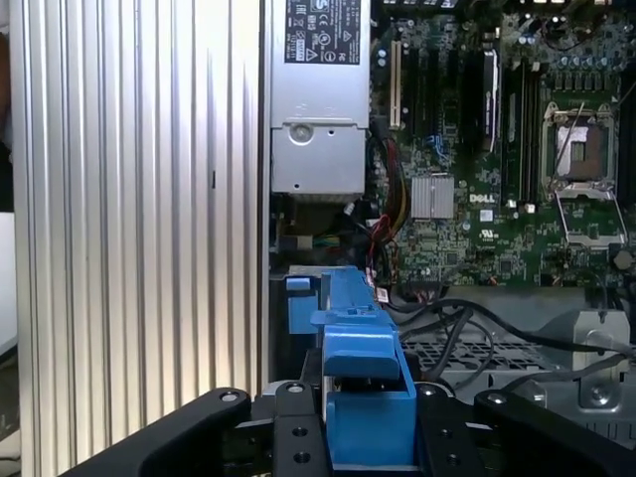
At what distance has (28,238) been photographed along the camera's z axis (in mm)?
421

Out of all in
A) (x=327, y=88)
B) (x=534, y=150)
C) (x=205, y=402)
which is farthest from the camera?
(x=534, y=150)

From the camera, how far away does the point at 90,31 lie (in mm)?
414

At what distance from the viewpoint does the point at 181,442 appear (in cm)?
9.2

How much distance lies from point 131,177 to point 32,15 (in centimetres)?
20.2

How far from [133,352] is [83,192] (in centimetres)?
18.0

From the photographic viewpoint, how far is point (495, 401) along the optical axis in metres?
0.112

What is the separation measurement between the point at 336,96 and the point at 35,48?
1.202 ft

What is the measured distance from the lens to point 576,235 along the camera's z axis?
413mm

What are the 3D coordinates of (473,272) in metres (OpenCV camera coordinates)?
(0.165, 0.031, 0.415)

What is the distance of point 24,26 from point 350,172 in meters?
0.410

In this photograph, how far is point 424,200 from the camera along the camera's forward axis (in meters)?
0.405

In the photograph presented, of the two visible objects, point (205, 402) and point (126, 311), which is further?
point (126, 311)

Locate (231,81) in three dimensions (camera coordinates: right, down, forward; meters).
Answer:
(-0.093, -0.174, 0.421)

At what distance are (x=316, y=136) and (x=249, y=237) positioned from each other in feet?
0.619

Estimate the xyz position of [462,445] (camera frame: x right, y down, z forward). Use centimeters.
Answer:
(3.3, 4.6, 8.9)

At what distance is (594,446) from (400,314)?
33.4 cm

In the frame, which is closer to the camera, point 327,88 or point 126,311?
point 327,88

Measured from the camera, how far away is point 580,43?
40.1cm

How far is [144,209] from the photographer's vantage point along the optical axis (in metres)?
0.419

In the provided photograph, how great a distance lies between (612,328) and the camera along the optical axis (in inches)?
13.22

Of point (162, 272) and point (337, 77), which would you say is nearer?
point (337, 77)

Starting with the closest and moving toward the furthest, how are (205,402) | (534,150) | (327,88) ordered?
1. (205,402)
2. (327,88)
3. (534,150)
